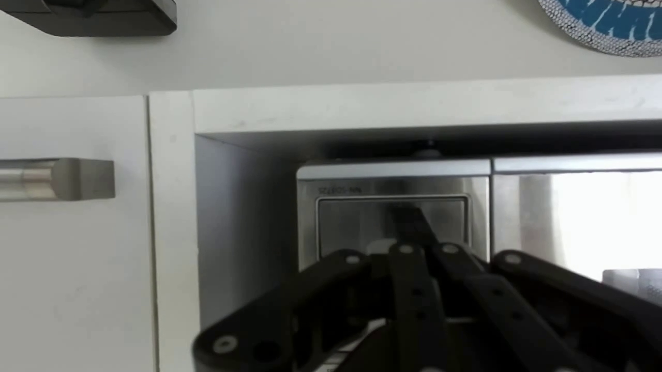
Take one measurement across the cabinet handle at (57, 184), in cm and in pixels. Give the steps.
Physical span ≈ 1.5 cm
Edge pixels: (57, 158), (57, 200)
Apparent span = 200 - 158 = 42 px
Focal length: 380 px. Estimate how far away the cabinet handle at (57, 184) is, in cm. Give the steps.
Depth = focal length × physical span / apparent span = 380 × 1.5 / 42 = 13.6 cm
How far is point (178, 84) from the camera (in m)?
0.53
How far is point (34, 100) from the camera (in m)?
0.16
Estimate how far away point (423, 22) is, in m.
0.53
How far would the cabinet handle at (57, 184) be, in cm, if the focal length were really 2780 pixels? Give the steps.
Depth = focal length × physical span / apparent span = 2780 × 1.5 / 42 = 99.3 cm
